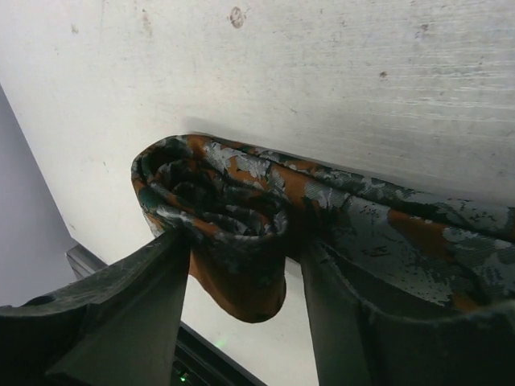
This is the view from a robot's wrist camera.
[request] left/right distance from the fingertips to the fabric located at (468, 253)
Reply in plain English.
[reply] Taken left-right from the claw, the fabric located at (468, 253) is located 63 mm right.
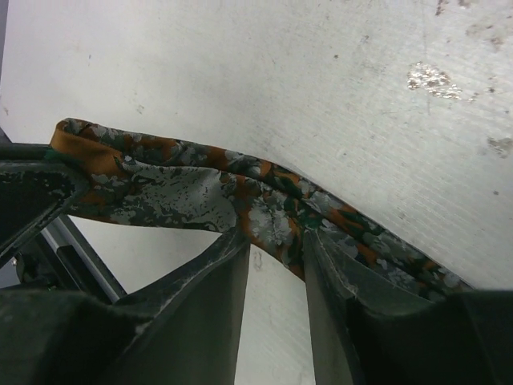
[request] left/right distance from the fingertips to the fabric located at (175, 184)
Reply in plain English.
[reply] Taken left-right from the claw, the fabric located at (175, 184) is located 42 mm left.
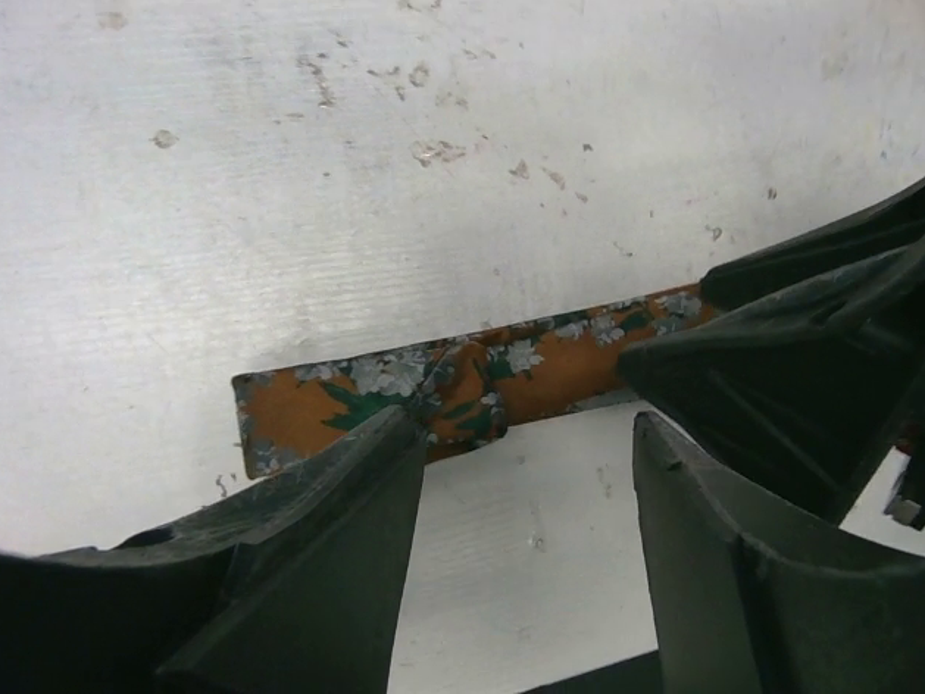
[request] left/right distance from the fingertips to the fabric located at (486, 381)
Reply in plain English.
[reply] Taken left-right from the claw, the fabric located at (486, 381) is located 17 mm left.
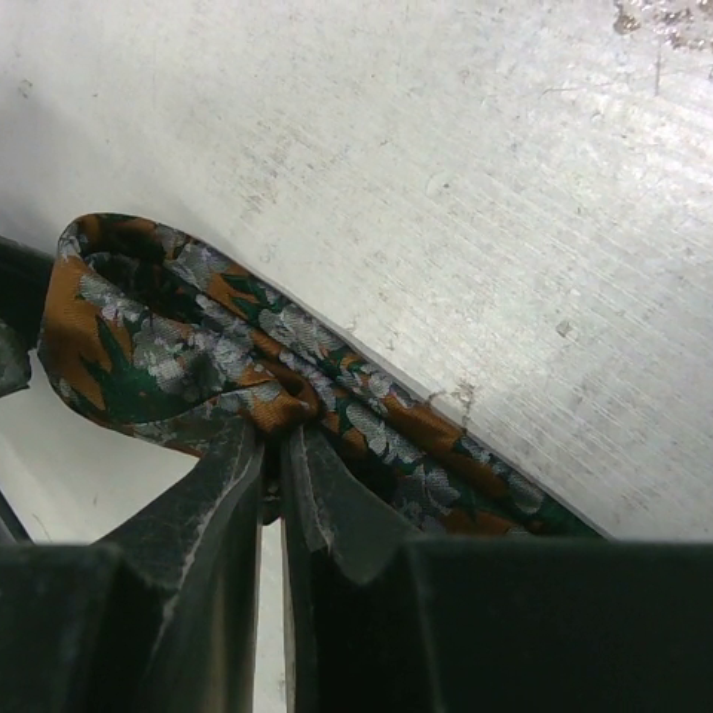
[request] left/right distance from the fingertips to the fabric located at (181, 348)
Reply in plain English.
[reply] Taken left-right from the claw, the fabric located at (181, 348) is located 21 mm left.
